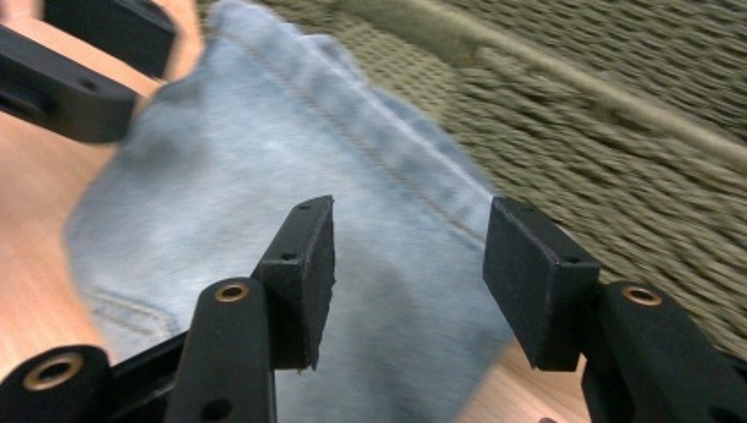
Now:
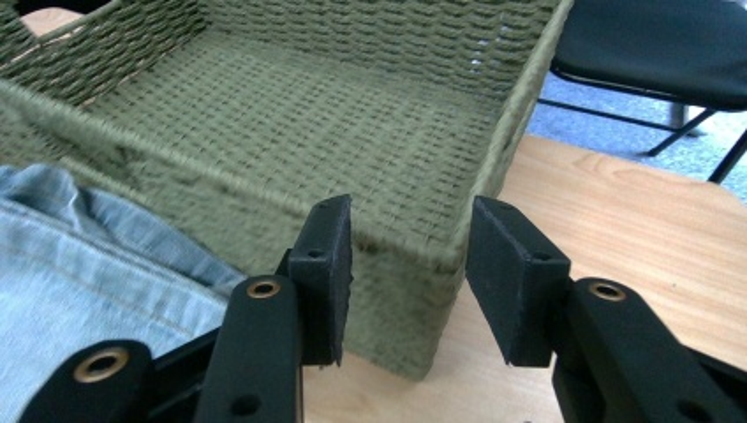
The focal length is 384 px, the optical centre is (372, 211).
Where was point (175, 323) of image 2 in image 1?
[474, 245]
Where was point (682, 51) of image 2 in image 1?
out of view
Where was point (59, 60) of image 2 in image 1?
out of view
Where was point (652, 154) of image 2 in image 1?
out of view
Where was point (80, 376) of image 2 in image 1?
on the gripper
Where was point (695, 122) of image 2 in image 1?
out of view
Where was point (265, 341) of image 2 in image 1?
on the gripper
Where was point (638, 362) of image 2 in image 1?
on the gripper
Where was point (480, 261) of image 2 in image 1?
on the gripper
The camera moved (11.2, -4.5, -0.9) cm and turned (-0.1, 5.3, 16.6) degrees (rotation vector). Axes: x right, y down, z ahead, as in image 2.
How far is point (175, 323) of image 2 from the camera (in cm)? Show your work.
Match in image 1: (474, 245)
Lens distortion: small
Without the rotation = (474, 245) rotated by (0.1, -5.3, -16.6) degrees = (442, 219)
Disparity in x = 442 - 175 = 267 px
Pixels from centre = 442 - 372 = 70 px
Depth = (focal length * move right - pixels from centre * move ahead) / disparity = (384 * 11.2 - 70 * (-0.9)) / 267 = (4300.8 - (-63)) / 267 = 4363.8 / 267 = 16.3 cm
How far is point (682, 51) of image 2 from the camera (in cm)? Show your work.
Match in image 1: out of view, so can't triangulate
Estimated depth ~ 70.6 cm
